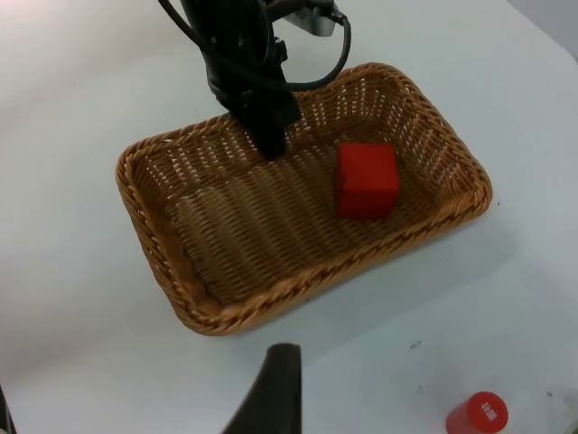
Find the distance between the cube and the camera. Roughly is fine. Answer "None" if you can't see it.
Looks like 47 cm.
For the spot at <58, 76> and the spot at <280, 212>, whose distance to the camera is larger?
The spot at <58, 76>, it's more distant.
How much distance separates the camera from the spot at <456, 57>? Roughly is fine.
Looks like 65 cm.
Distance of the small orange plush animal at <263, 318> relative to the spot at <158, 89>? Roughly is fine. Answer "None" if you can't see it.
None
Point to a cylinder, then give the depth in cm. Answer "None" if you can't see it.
<478, 415>, 38 cm
